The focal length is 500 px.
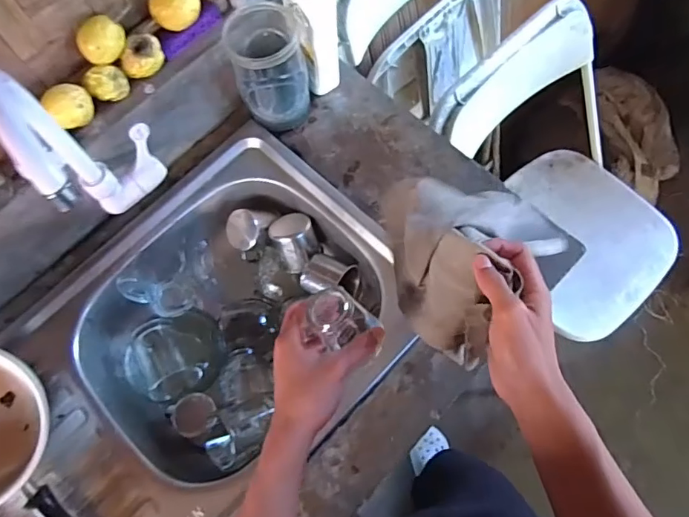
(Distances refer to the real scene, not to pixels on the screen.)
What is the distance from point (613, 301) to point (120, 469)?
38.42 inches

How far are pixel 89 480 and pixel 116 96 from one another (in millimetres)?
480

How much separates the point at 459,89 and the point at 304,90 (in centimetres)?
29.1

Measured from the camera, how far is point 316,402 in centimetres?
44.5

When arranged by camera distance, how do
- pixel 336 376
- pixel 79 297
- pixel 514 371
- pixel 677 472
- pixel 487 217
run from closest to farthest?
pixel 514 371, pixel 336 376, pixel 487 217, pixel 79 297, pixel 677 472

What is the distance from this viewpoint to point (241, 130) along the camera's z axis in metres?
0.750

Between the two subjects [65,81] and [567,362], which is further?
[567,362]

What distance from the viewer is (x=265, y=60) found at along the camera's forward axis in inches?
24.80

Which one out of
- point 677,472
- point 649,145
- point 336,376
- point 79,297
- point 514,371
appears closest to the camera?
point 514,371

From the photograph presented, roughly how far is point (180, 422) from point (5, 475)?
0.217m

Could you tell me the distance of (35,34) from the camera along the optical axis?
58.9 cm

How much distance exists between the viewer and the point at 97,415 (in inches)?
24.83

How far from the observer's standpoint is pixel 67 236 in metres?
0.705

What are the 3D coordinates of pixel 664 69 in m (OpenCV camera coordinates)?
(1.030, -0.609, 1.607)

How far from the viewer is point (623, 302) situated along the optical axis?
1.060 metres

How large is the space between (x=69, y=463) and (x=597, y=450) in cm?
59.3

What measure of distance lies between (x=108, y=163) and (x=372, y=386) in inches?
17.88

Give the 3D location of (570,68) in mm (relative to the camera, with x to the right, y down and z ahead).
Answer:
(448, -376, 989)

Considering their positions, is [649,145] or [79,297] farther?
[649,145]

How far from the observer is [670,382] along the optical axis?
55.44 inches

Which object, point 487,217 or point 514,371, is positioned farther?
point 487,217

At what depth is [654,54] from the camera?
160.4 cm

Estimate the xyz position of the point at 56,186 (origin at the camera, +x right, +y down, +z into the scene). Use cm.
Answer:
(-21.3, -5.3, 36.8)
